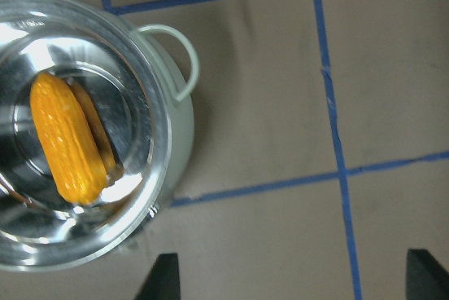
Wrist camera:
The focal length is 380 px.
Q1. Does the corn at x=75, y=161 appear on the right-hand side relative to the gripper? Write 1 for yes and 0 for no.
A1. 0

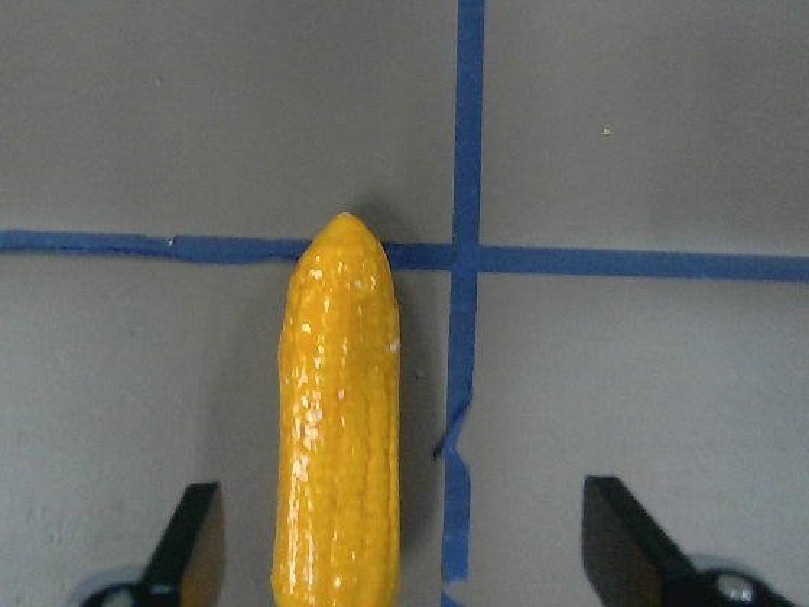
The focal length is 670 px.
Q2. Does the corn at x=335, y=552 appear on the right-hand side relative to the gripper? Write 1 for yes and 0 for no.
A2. 0

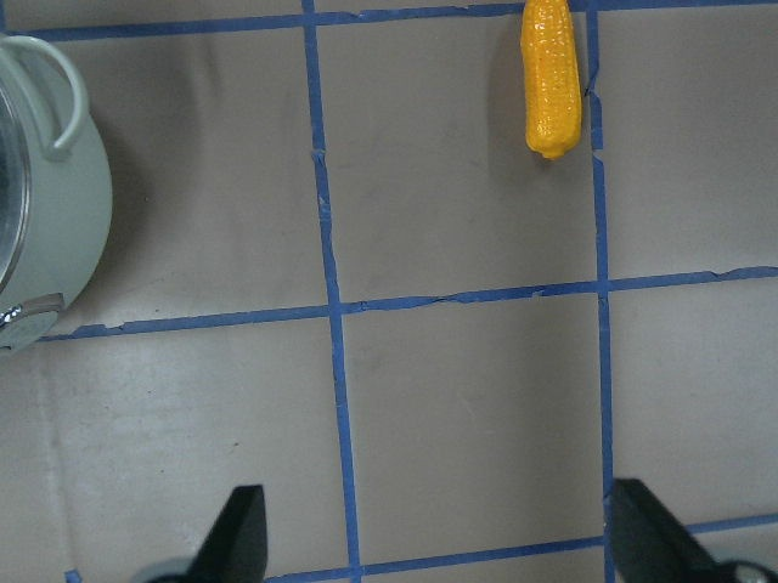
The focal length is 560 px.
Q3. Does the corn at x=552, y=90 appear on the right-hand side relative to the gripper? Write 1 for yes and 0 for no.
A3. 1

